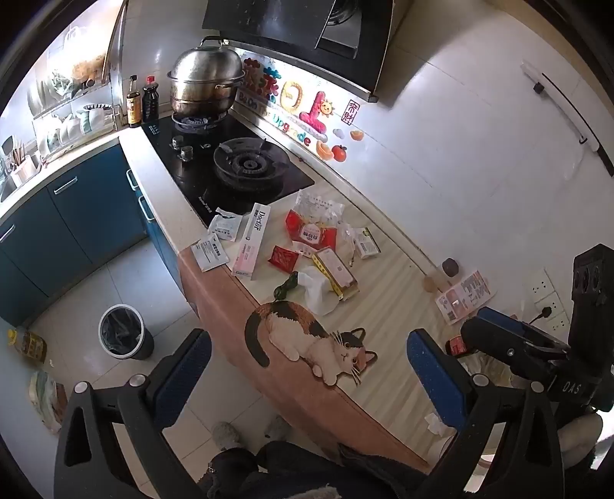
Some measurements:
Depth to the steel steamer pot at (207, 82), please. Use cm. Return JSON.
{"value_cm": 57.2}
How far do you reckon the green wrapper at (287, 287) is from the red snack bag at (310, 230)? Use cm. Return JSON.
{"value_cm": 19.6}
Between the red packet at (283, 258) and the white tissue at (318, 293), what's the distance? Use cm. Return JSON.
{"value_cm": 12.9}
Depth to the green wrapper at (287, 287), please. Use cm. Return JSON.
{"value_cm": 52.0}
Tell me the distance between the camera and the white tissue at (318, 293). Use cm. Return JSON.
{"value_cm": 50.5}
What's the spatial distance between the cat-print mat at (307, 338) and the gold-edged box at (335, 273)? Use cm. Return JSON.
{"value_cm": 17.1}
